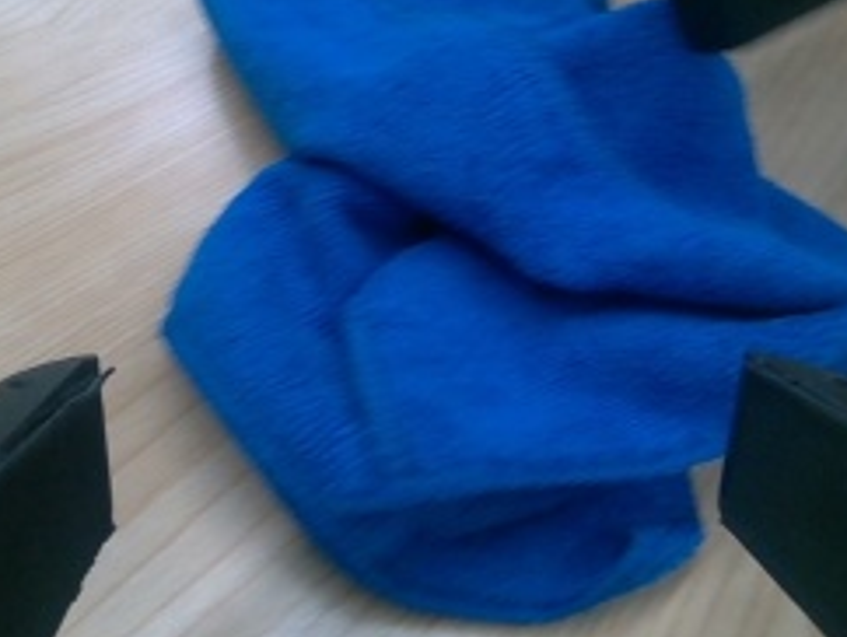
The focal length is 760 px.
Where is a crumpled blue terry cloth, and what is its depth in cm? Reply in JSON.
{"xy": [519, 330], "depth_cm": 15.1}
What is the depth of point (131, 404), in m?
0.16
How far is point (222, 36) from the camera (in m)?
0.22
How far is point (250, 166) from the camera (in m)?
0.20
